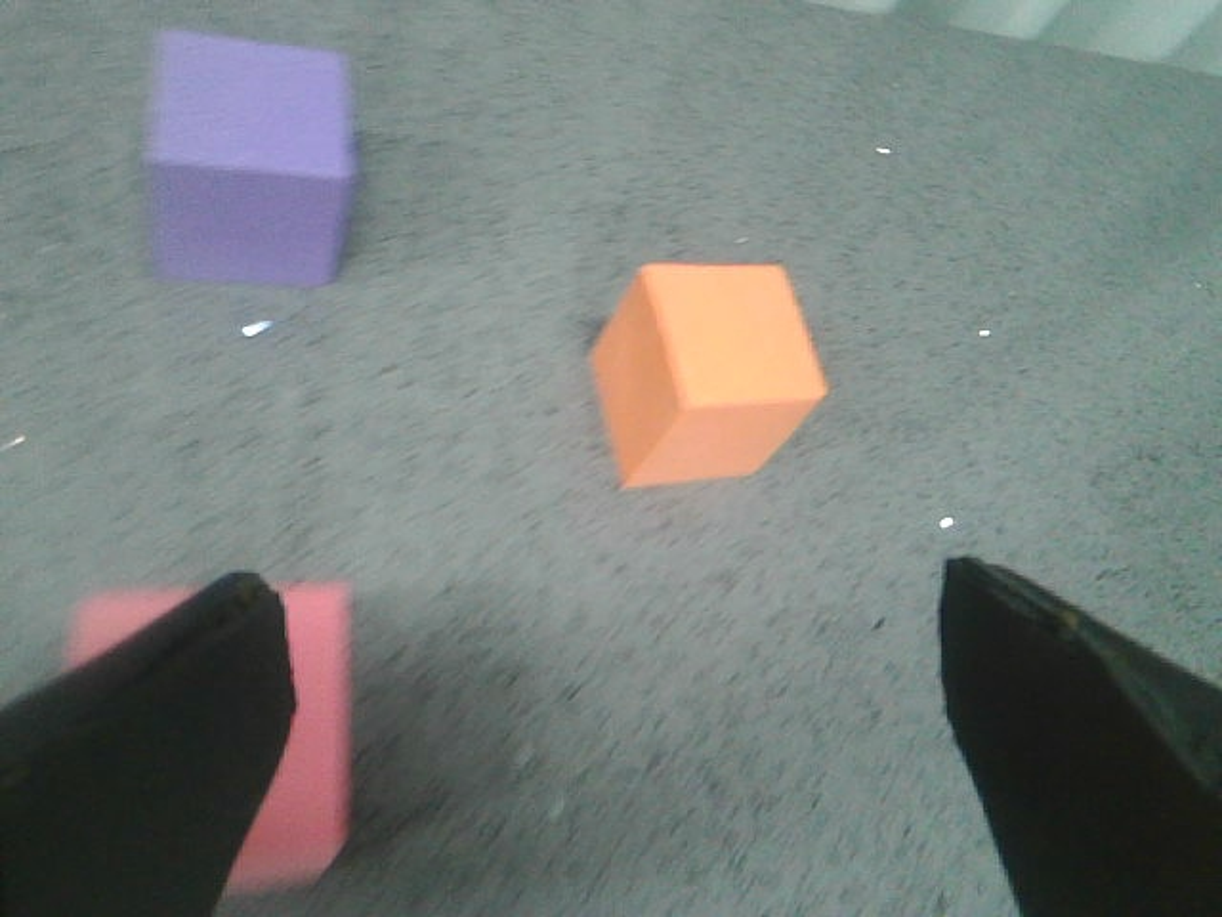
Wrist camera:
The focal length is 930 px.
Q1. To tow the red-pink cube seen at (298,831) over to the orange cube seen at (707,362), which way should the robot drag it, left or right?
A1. right

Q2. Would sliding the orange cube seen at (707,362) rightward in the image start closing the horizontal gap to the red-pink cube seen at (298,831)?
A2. no

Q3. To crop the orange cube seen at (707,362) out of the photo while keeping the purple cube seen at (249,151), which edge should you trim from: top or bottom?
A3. bottom

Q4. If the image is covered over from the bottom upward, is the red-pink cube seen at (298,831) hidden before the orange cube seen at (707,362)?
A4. yes

